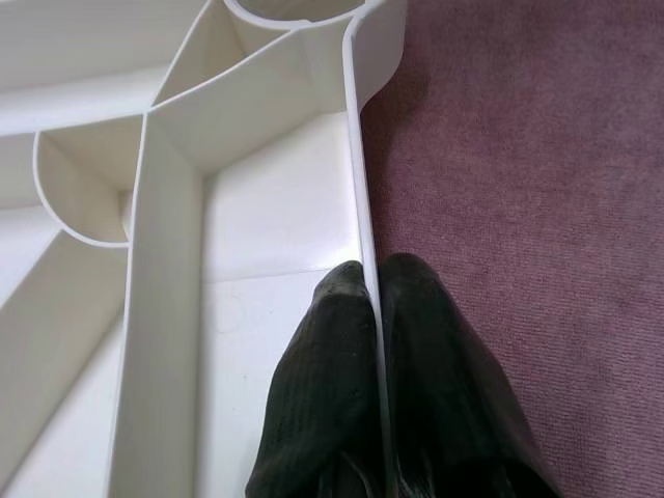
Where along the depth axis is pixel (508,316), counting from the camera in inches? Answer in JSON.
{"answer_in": 5.4}
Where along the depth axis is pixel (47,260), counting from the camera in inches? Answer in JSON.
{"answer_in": 5.5}
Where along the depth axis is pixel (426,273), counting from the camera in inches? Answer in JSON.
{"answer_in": 3.1}
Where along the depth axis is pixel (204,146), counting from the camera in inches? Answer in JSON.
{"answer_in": 6.0}
